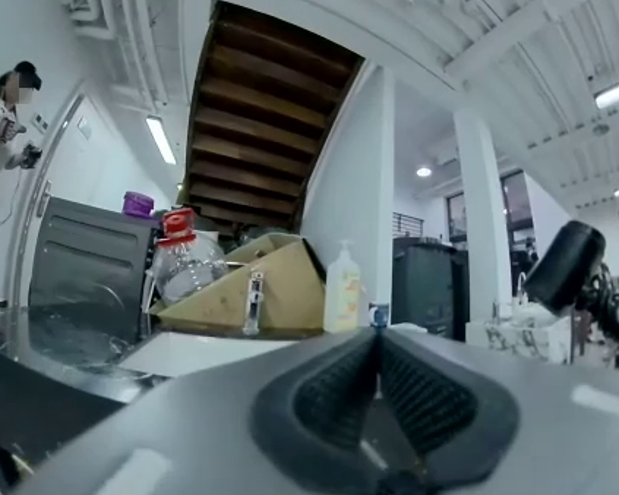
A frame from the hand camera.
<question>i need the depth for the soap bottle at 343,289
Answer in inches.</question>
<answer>about 27.3 inches</answer>
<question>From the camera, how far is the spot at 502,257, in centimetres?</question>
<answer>about 116.8 centimetres</answer>
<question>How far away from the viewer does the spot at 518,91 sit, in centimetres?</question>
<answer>about 121.3 centimetres</answer>
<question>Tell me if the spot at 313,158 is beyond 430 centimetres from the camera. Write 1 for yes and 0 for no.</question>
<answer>0</answer>
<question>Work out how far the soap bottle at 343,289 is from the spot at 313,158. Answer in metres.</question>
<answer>about 1.780 metres</answer>
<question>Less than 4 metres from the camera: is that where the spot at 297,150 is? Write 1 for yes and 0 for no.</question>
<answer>1</answer>
